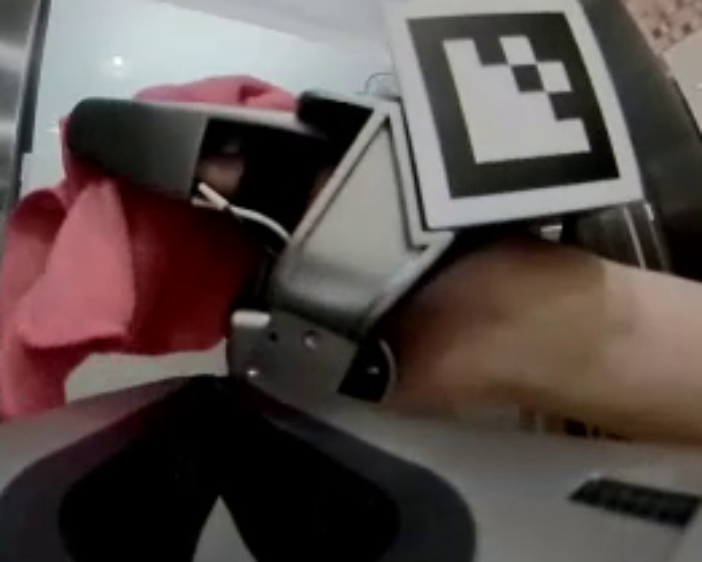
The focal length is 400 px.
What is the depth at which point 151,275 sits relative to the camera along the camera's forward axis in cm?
13.1

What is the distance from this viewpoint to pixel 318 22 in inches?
14.89

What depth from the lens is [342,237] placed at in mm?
110

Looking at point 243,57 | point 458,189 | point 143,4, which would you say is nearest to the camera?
point 458,189

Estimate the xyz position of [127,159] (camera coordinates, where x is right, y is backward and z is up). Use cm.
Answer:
(-6.9, -11.0, 3.7)

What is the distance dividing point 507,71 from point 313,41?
0.322 metres

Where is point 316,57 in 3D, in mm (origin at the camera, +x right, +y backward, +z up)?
(-23, -361, 214)

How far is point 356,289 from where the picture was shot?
0.112 metres

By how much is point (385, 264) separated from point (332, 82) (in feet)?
1.043

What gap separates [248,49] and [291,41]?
2.29 inches

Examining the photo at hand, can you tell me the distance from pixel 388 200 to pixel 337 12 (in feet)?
1.336

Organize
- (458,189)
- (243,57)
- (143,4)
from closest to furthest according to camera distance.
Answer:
(458,189) → (143,4) → (243,57)

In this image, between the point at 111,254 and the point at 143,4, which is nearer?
the point at 111,254

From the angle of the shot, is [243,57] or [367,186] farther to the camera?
[243,57]

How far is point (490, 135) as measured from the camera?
0.354ft

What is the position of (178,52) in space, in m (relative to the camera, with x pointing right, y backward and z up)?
(-0.121, -0.254, 0.173)

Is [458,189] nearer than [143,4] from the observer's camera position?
Yes

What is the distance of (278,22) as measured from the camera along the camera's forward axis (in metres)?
0.335

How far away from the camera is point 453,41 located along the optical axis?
105mm

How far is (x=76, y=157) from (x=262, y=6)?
0.305 meters

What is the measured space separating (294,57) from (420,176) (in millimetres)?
299

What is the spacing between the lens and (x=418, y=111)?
0.105 metres

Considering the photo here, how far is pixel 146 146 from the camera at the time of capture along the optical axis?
109mm
